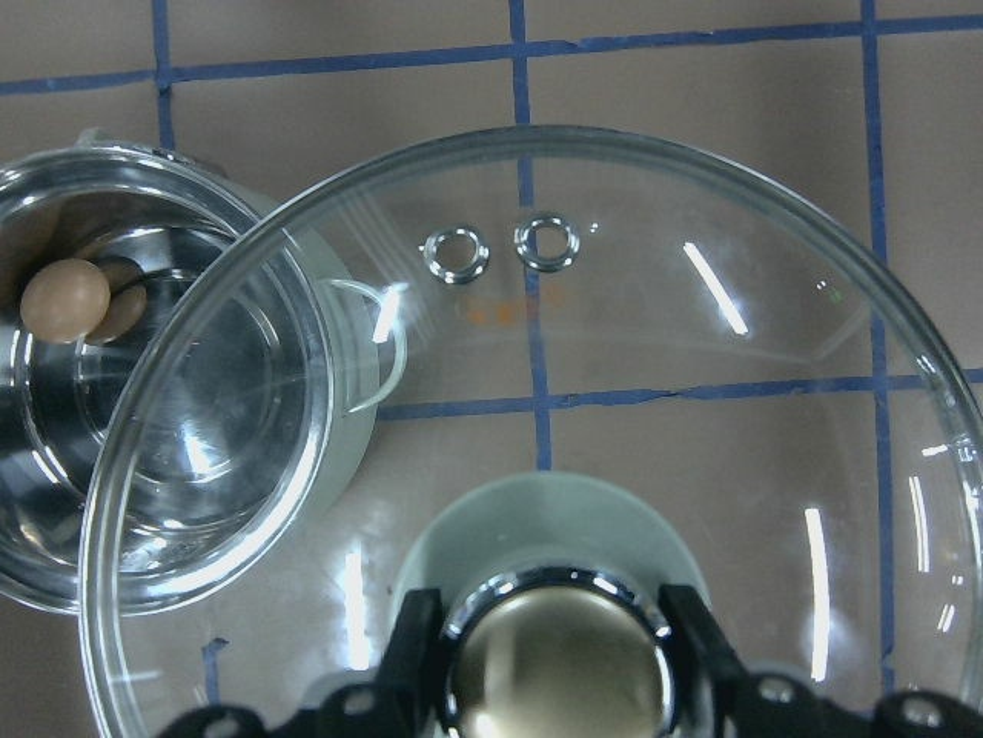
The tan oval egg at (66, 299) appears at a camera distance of 0.42 metres.
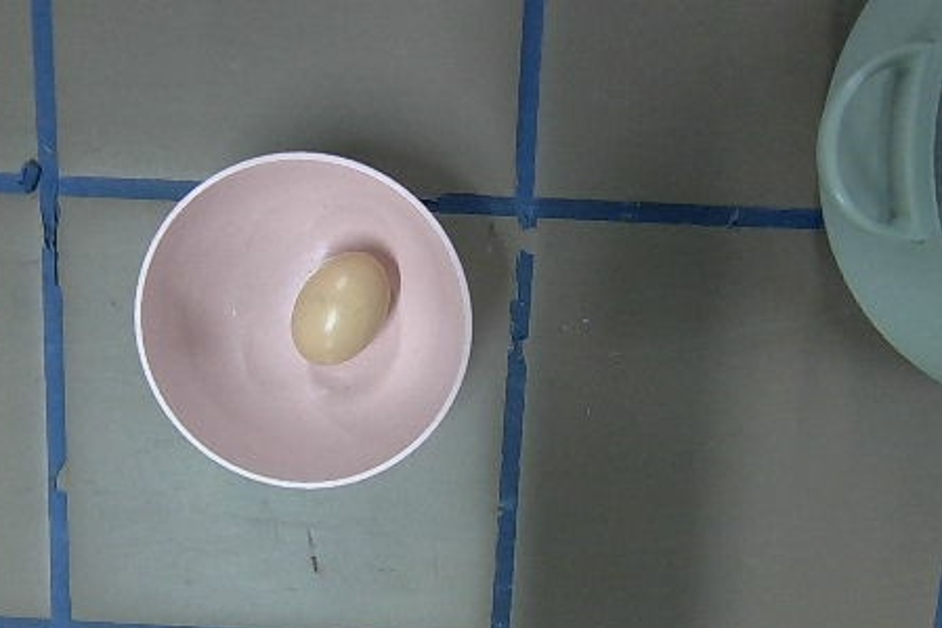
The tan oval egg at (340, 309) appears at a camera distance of 0.46 metres.
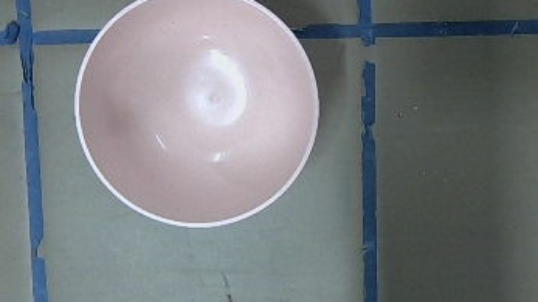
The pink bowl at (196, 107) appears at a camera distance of 0.50 metres.
